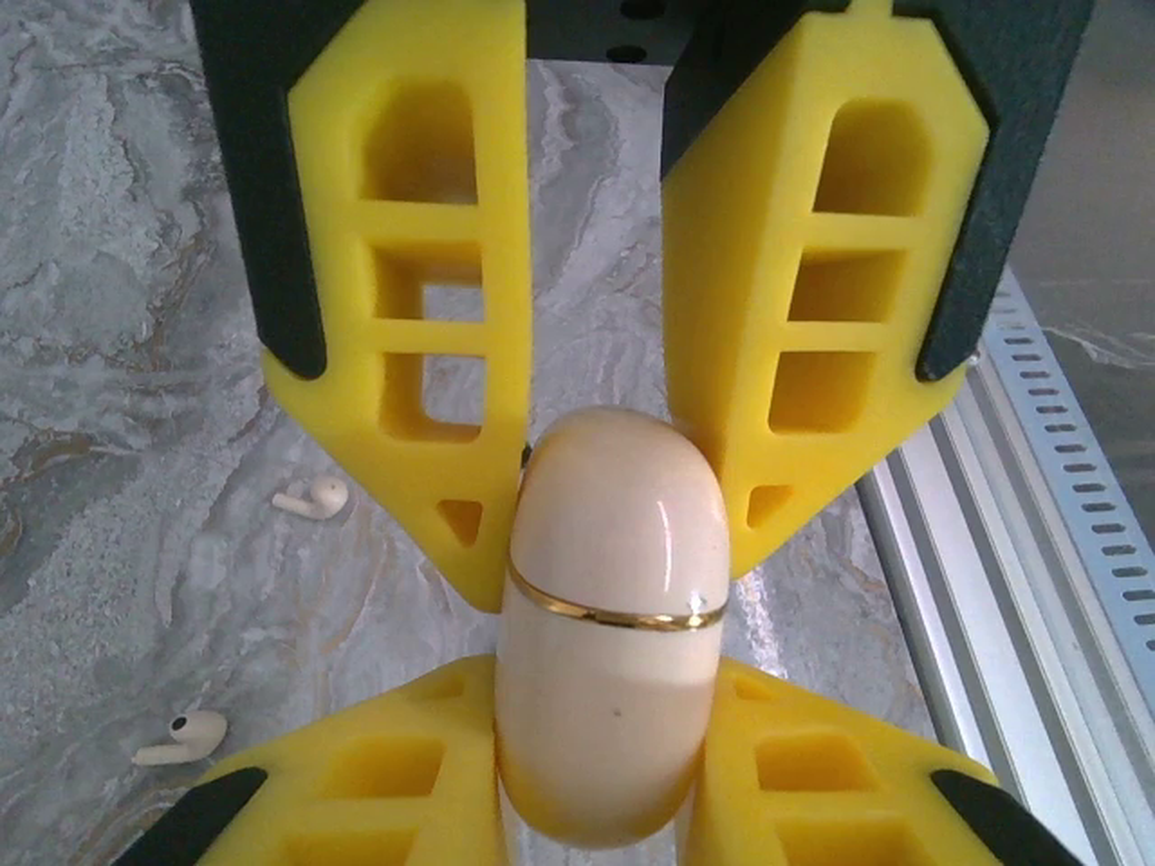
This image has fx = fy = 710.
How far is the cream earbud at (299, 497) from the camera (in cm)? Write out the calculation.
True span ≈ 3.1 cm
Endpoints: (273, 497), (347, 497)
Apparent span = 347 − 273 = 74 px
Distance = focal length × true span / apparent span = 710 × 3.1 / 74 = 29.7 cm
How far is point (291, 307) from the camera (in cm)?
6.3
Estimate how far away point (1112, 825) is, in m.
0.28
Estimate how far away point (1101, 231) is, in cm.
43.7
